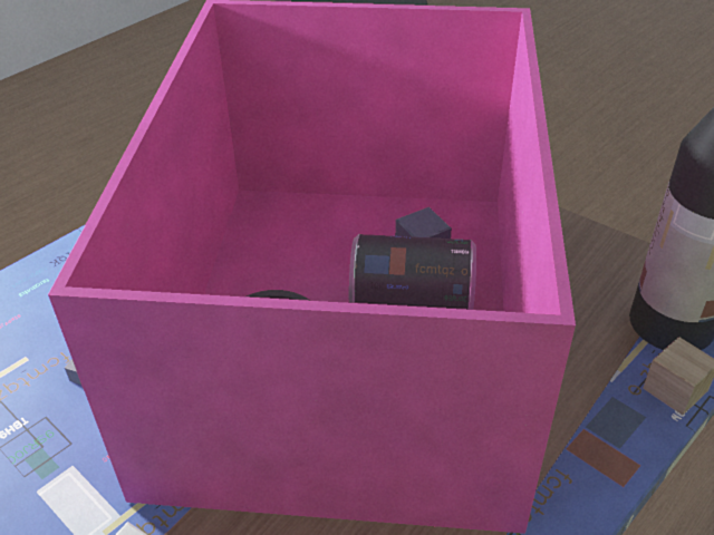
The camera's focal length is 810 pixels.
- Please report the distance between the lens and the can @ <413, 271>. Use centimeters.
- Roughly 70.2cm from the viewpoint.
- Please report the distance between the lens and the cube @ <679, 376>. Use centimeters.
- Roughly 65.3cm from the viewpoint.
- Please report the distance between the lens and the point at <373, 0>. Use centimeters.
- Roughly 234.4cm from the viewpoint.
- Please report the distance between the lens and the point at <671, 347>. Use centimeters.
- Roughly 67.6cm from the viewpoint.
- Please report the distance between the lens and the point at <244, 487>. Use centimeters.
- Roughly 58.7cm from the viewpoint.
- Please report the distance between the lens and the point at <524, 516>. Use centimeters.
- Roughly 57.8cm from the viewpoint.
